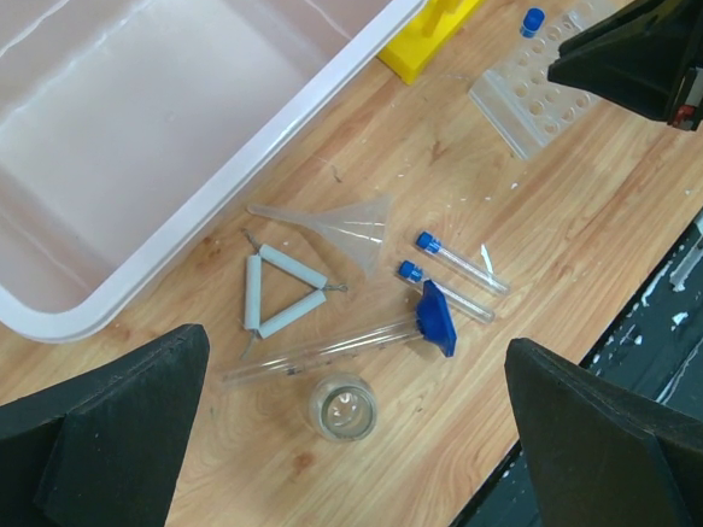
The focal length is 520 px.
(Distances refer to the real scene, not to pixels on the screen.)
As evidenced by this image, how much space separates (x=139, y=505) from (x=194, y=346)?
0.044 meters

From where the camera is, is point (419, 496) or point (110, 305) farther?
point (419, 496)

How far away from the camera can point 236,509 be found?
366 millimetres

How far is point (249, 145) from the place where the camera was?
256 millimetres

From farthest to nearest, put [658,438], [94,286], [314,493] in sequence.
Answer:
[314,493] → [94,286] → [658,438]

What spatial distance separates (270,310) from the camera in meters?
0.389

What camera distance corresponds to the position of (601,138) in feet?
1.484

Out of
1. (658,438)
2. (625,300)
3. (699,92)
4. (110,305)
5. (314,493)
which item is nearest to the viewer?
(658,438)

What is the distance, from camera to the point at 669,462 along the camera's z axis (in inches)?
2.76

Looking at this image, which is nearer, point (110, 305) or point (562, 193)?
point (110, 305)

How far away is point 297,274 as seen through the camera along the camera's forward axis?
0.389 metres

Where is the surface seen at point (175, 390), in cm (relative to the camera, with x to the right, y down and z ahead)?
(-4.3, 3.1, 12.5)

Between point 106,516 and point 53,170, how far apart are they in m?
0.353

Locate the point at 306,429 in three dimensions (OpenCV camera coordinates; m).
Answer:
(-0.033, 0.123, 0.381)

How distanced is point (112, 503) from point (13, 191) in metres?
0.349

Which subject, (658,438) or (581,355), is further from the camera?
(581,355)

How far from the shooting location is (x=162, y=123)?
0.395 meters

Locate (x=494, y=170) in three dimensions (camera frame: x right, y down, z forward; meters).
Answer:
(0.119, -0.077, 0.433)

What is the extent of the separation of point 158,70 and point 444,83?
228mm

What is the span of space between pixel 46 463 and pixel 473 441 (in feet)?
1.207

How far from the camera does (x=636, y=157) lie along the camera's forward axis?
45.4cm

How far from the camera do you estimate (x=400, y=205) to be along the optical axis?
1.368 feet

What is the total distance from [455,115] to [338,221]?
5.33 inches
